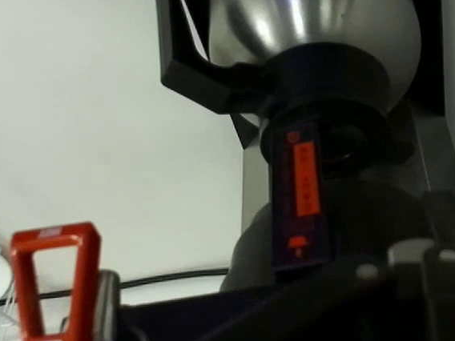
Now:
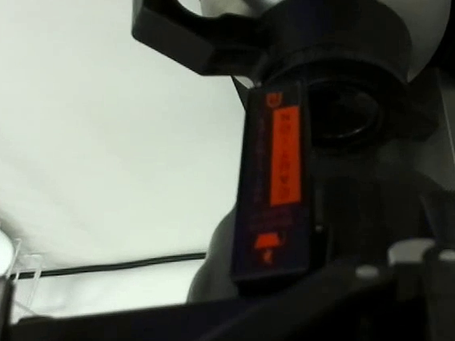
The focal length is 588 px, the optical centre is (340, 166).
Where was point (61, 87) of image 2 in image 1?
[68, 121]
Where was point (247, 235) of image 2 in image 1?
[282, 238]
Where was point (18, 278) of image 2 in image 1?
[14, 302]
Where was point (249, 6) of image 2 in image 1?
[254, 56]
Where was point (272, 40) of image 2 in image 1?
[276, 84]
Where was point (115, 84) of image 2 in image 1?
[119, 118]
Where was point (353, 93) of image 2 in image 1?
[343, 126]
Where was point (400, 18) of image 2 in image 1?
[380, 63]
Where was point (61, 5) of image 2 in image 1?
[74, 49]
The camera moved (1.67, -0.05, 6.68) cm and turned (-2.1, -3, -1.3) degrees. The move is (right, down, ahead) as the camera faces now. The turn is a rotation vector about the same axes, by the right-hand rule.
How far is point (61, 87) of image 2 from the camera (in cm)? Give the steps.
Match in image 1: (68, 121)
Lens distortion: small
Corrected for the turn = (68, 121) rotated by (2.1, 3, 1.3) degrees = (105, 95)
Shift in x = 105 - 61 = 44 px
Pixels from centre = 105 - 340 = -235 px
Depth = (focal length * move right - pixels from centre * move ahead) / shift = (588 * 1.67 - (-235) * 6.68) / 44 = (981.96 - (-1569.8)) / 44 = 2551.76 / 44 = 58.0 cm
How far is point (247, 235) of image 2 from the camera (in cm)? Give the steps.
Match in image 1: (282, 238)
Lens distortion: small
Corrected for the turn = (282, 238) rotated by (2.1, 3, 1.3) degrees = (312, 215)
Shift in x = 312 - 247 = 65 px
Pixels from centre = 312 - 340 = -28 px
Depth = (focal length * move right - pixels from centre * move ahead) / shift = (588 * 1.67 - (-28) * 6.68) / 65 = (981.96 - (-187.04)) / 65 = 1169 / 65 = 18.0 cm
